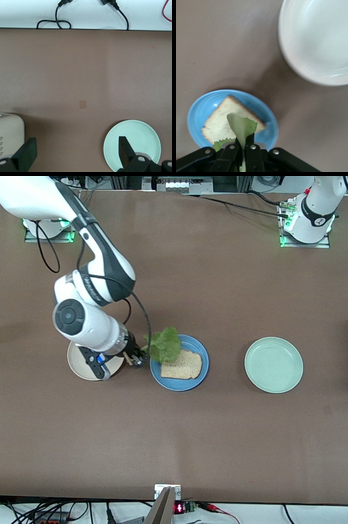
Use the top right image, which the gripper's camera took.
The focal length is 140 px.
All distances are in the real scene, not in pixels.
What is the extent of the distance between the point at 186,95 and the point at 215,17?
181 millimetres

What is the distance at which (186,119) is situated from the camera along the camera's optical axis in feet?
1.095

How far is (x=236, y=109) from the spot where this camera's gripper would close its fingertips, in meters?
0.131

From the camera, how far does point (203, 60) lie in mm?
273

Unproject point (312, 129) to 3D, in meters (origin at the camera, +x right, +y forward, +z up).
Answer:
(0.115, 0.322, -0.100)

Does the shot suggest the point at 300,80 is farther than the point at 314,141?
No

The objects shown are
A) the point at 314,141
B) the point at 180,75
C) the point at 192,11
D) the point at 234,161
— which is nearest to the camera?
the point at 234,161

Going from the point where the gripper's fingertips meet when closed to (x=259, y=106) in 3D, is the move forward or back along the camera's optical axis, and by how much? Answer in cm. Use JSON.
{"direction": "forward", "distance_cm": 13.0}

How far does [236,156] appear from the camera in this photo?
110mm

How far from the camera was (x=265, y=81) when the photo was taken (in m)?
0.282

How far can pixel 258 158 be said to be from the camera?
0.327 feet

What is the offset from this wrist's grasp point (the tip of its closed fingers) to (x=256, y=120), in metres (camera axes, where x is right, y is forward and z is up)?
(0.006, 0.137, -0.015)

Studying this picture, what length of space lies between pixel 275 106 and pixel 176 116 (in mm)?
246

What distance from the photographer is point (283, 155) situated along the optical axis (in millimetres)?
105

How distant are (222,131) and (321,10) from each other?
30.1 cm

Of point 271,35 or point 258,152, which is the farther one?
point 271,35

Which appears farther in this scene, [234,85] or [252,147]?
[234,85]

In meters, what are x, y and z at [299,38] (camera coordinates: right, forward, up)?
(0.063, 0.238, 0.081)

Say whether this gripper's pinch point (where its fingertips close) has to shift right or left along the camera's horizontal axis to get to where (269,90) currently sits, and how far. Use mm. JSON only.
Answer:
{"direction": "right", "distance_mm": 32}

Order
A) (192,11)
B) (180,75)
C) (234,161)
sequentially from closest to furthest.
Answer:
(234,161) < (192,11) < (180,75)

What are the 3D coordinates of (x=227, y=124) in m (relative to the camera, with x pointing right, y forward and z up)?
(-0.076, 0.300, -0.084)

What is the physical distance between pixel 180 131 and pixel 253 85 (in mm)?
237

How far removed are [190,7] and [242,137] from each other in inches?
9.37

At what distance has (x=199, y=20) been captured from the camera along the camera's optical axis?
0.799ft

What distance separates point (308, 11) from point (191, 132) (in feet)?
1.142

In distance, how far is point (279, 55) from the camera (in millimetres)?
259

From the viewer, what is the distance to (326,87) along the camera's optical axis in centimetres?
28.0
